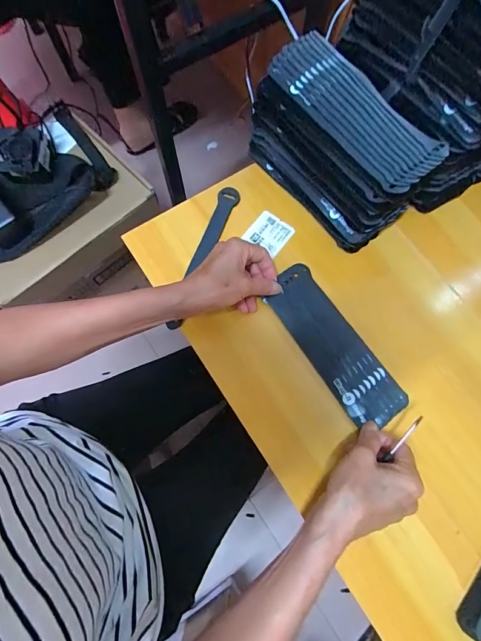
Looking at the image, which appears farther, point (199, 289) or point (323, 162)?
point (323, 162)

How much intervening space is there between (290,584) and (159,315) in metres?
0.251

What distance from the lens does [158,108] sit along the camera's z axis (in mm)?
1022

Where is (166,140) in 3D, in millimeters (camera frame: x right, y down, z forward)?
(-238, -579, 1111)

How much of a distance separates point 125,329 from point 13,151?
1.572 ft

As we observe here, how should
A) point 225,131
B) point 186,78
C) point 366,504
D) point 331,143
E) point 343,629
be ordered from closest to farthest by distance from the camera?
point 366,504 → point 331,143 → point 343,629 → point 186,78 → point 225,131

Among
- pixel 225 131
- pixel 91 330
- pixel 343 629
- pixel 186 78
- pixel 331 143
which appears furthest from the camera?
pixel 225 131

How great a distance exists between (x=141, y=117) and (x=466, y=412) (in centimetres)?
106.8

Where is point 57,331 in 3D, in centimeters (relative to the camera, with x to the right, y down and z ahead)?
(-16.6, 1.0, 31.4)

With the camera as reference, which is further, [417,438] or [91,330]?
[417,438]

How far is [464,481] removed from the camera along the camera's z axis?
14.02 inches

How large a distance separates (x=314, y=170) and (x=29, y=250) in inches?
18.97

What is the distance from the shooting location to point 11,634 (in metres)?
0.180

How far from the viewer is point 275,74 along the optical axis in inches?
14.82

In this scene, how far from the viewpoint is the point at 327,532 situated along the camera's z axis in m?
0.272

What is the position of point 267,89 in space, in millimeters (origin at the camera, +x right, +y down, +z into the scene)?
(30, -261, 390)

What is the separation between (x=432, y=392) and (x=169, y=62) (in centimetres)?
98.3

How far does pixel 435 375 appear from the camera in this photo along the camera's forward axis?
0.386m

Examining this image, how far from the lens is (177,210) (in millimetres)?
450

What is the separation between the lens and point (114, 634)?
325 mm

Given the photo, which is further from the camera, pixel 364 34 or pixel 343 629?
pixel 343 629

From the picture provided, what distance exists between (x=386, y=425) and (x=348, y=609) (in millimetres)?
649

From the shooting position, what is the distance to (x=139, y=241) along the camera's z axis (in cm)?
44.2
